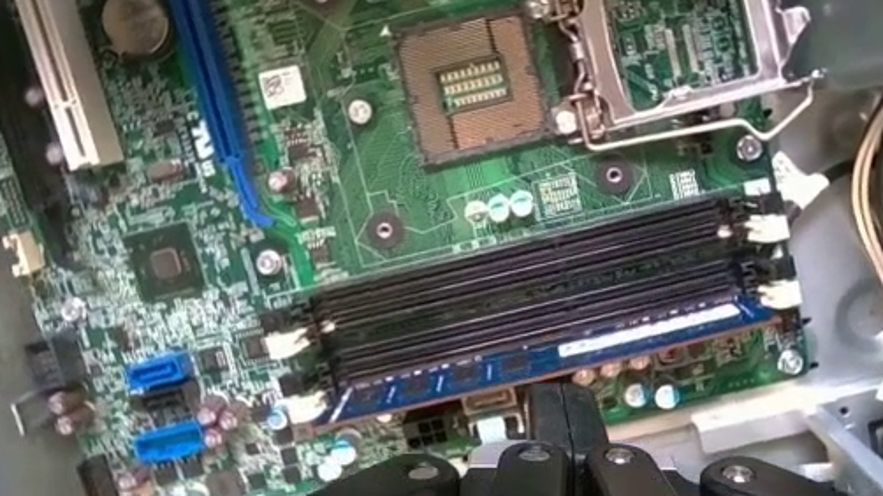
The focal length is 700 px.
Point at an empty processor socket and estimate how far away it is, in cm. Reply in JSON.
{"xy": [477, 83], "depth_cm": 21.6}
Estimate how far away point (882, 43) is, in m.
0.16
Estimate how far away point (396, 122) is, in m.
0.22
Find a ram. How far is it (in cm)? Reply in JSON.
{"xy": [546, 359], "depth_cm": 20.3}
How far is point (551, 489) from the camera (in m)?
0.10
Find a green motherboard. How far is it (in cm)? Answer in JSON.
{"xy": [372, 169], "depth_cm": 22.0}
